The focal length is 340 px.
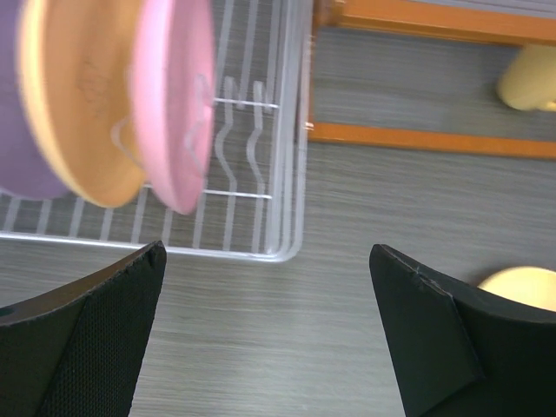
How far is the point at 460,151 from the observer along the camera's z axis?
1.346ft

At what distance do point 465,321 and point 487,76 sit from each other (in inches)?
19.69

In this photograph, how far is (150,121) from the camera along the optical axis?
0.21 m

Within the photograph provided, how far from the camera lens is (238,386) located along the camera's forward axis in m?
0.33

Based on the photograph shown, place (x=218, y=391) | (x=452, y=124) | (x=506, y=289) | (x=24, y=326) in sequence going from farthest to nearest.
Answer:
(x=452, y=124) → (x=506, y=289) → (x=218, y=391) → (x=24, y=326)

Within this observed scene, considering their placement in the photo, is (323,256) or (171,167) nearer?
(171,167)

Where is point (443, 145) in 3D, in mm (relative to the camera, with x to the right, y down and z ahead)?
(196, -77, 403)

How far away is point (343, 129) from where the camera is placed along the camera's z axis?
391mm

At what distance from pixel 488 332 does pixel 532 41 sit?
1.075 ft

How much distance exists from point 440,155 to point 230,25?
0.31 m

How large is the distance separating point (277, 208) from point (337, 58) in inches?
8.56

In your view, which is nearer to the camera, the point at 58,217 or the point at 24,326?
the point at 24,326

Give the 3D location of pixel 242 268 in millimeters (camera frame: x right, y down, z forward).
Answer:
(-38, 61, 361)

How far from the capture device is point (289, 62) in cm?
42.3

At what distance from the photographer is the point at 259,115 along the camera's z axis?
0.41m

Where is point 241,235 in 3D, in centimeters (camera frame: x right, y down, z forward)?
(-4.0, 2.7, 36.9)

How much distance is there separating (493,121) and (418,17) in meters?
0.24

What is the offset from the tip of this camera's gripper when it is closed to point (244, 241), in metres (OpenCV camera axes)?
(-0.034, 0.016, 0.218)

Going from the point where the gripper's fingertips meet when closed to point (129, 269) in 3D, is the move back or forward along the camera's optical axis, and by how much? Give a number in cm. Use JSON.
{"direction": "back", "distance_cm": 3.7}

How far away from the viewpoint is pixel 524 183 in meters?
0.43

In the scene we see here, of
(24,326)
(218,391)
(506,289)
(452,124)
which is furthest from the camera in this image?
(452,124)

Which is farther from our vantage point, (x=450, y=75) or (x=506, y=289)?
(x=450, y=75)

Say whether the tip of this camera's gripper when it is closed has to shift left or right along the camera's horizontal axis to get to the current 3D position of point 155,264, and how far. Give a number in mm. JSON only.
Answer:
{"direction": "left", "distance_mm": 46}

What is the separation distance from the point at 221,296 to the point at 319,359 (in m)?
0.12

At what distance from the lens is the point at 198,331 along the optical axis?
339mm

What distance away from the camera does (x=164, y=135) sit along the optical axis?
0.708 ft

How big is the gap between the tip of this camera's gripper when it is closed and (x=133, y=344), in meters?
0.06
